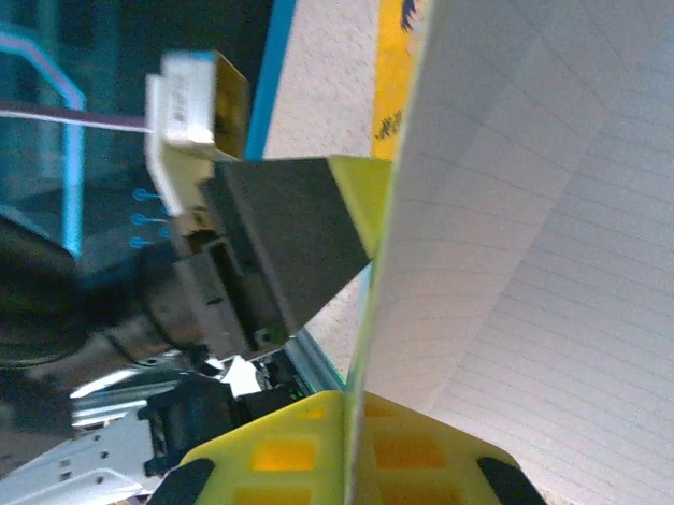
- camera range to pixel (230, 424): 0.381 m
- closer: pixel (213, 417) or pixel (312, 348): pixel (213, 417)
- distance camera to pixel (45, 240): 0.179 m
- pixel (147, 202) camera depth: 0.591 m
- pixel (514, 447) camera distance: 0.201 m
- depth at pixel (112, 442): 0.352 m
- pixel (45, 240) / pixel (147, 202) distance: 0.441 m
